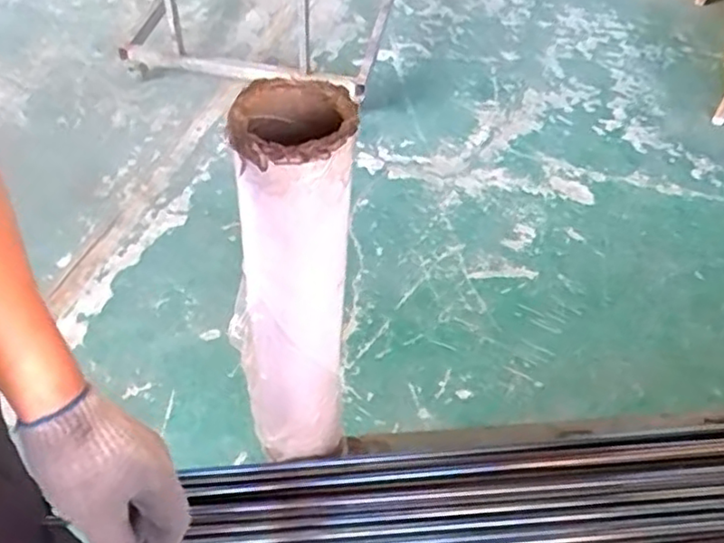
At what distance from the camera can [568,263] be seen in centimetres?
175.2

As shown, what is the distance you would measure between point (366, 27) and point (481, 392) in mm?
1426

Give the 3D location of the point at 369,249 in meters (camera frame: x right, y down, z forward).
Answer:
(0.020, -0.059, 1.786)

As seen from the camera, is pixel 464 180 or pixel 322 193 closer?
pixel 322 193

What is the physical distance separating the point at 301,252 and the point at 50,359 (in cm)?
19.3

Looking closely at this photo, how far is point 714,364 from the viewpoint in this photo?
5.309ft

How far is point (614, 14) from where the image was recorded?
232.9cm

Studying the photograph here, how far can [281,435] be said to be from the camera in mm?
753

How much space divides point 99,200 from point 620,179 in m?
1.507

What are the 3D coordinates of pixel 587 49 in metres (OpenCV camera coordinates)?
(0.784, -0.771, 2.327)

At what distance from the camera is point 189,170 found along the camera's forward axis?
6.452 ft

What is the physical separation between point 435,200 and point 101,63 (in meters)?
1.313

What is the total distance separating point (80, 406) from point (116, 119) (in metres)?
1.864

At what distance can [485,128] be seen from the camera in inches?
81.13

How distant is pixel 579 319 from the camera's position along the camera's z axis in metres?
1.662

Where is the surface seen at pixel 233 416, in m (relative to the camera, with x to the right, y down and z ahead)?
(-0.285, 0.321, 1.479)

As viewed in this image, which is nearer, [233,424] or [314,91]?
[314,91]

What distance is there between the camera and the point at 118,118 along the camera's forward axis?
213.2cm

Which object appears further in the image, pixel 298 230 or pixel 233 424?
pixel 233 424

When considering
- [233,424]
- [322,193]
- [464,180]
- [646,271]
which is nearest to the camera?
[322,193]

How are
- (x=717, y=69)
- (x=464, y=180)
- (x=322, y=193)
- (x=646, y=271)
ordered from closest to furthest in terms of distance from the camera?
(x=322, y=193)
(x=646, y=271)
(x=464, y=180)
(x=717, y=69)

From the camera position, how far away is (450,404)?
150.8cm

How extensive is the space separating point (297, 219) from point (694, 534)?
596mm
